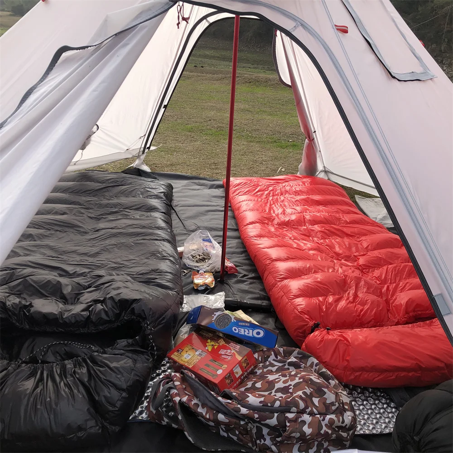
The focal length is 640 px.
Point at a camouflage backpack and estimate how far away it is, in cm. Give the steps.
Pixel: (260, 407)
Edge pixels: (147, 407), (352, 409)
Size in pixels = √((352 − 147)² + (409 − 407)²) = 205 px
Real size ≈ 42.7 cm
Depth = focal length × real size ÷ size in pixels = 640 × 42.7 ÷ 205 = 133.3 cm
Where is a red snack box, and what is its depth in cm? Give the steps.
Pixel: (213, 360)
Edge pixels: (173, 349), (250, 370)
Size in pixels = √((250 − 173)² + (370 − 349)²) = 80 px
Real size ≈ 18.1 cm
Depth = focal length × real size ÷ size in pixels = 640 × 18.1 ÷ 80 = 144.8 cm
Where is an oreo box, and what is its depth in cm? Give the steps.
Pixel: (232, 326)
Edge pixels: (189, 312), (276, 340)
Size in pixels = √((276 − 189)² + (340 − 312)²) = 91 px
Real size ≈ 21.8 cm
Depth = focal length × real size ÷ size in pixels = 640 × 21.8 ÷ 91 = 153.3 cm
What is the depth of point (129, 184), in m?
2.180
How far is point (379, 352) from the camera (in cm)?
146.8
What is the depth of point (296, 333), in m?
1.576
